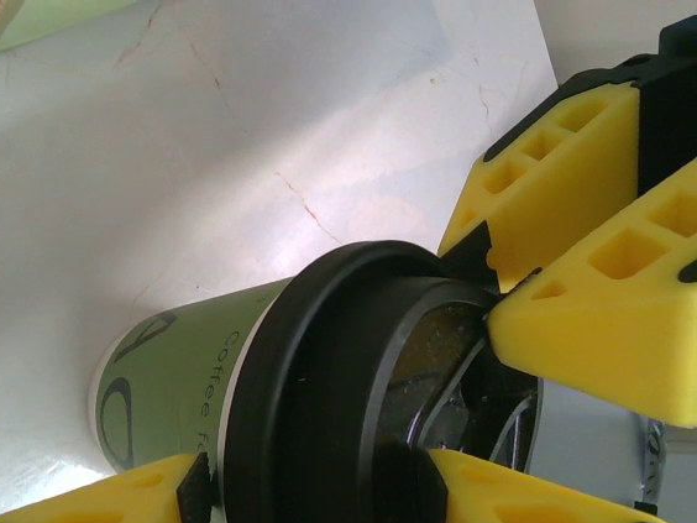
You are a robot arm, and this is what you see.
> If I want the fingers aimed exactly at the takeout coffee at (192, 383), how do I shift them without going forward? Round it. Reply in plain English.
For a straight-on approach to the takeout coffee at (192, 383), shift the end effector 3 cm left and 0 cm up.
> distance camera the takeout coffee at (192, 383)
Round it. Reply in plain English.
Looking through the camera, the takeout coffee at (192, 383) is about 11 cm away.
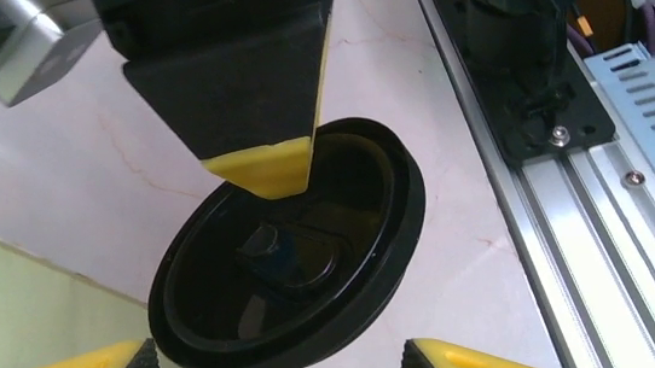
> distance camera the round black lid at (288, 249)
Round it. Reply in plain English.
Looking through the camera, the round black lid at (288, 249) is about 16 cm away.
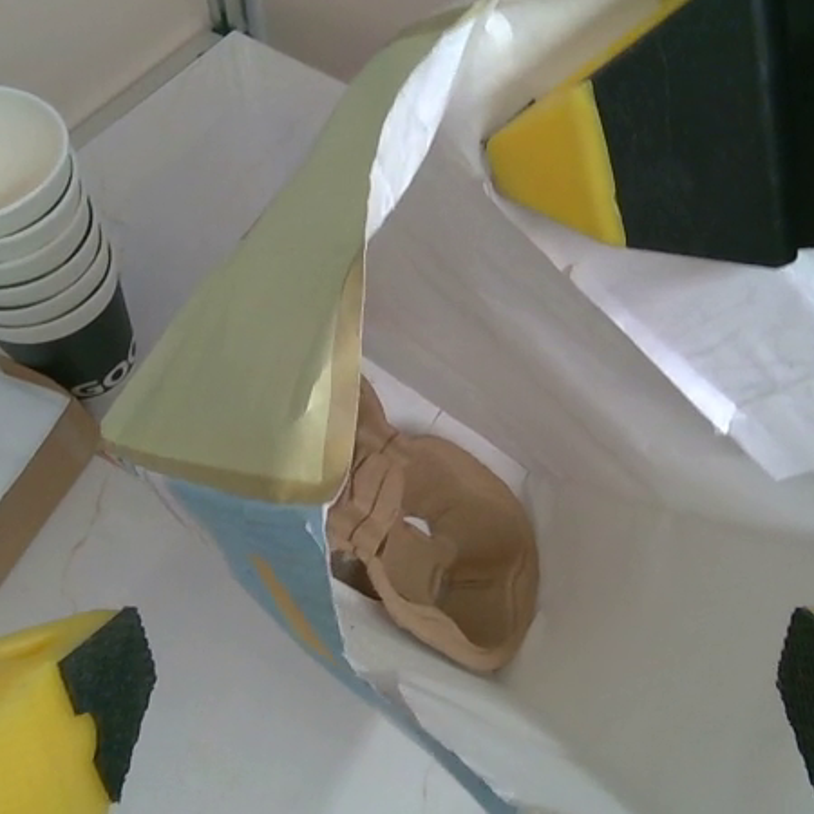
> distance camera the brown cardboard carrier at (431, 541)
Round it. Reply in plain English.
Looking through the camera, the brown cardboard carrier at (431, 541) is about 43 cm away.
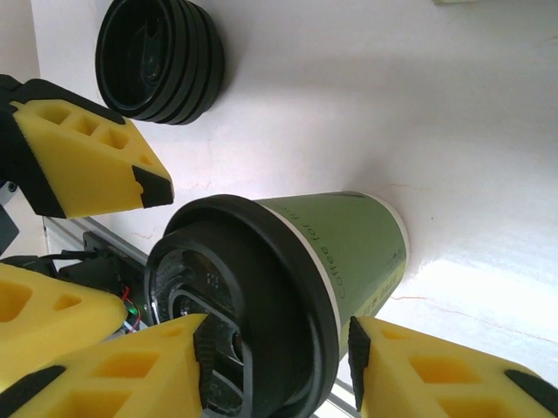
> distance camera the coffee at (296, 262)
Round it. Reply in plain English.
Looking through the camera, the coffee at (296, 262) is about 10 cm away.
